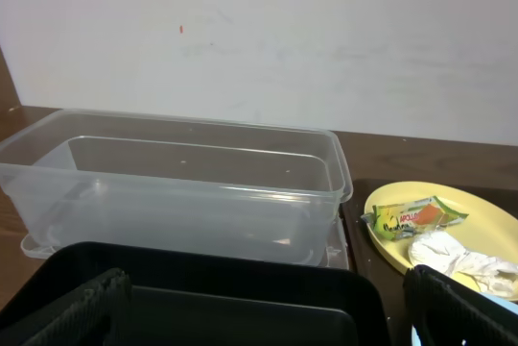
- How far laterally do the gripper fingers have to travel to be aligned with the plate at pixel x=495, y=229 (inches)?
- Right: 10.7 in
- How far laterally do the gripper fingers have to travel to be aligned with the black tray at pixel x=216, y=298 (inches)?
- Left: 1.7 in
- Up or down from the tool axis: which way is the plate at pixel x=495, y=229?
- Down
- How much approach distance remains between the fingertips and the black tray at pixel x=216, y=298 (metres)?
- 0.129 m
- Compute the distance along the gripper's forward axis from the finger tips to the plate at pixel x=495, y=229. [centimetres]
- 22.8 cm
